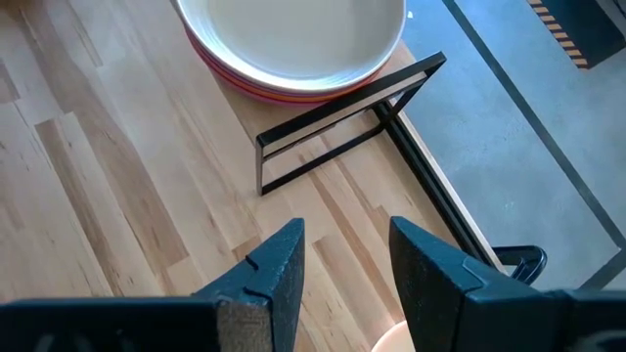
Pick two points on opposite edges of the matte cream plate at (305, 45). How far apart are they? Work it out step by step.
Real size: about 16.1 cm
Edges: (204, 46), (394, 46)
Size in the image = 394 - 204 = 190 px
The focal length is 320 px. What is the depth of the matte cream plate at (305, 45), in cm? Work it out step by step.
Depth = focal length * real size / size in the image = 320 * 16.1 / 190 = 27.1 cm
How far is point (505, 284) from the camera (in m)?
0.06
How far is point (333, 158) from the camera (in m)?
0.45
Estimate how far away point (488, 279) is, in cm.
6.5
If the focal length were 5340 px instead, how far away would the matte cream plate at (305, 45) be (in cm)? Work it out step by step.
Depth = focal length * real size / size in the image = 5340 * 16.1 / 190 = 452.5 cm
